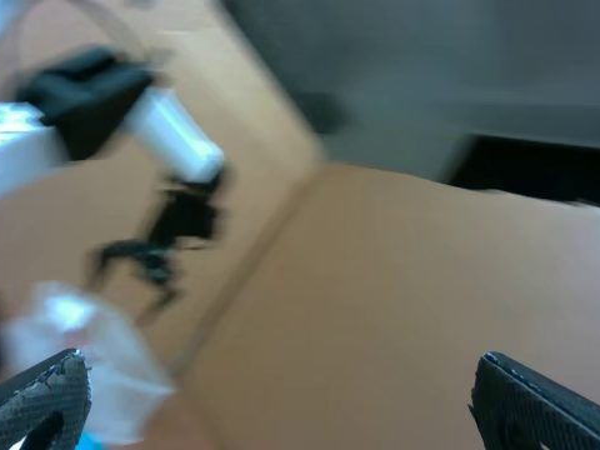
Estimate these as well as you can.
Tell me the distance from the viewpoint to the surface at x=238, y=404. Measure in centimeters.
approximately 92.8 cm

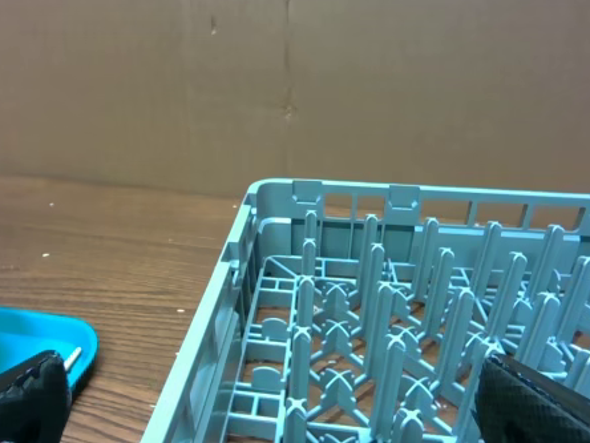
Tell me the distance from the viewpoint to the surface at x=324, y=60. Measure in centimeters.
approximately 54.9 cm

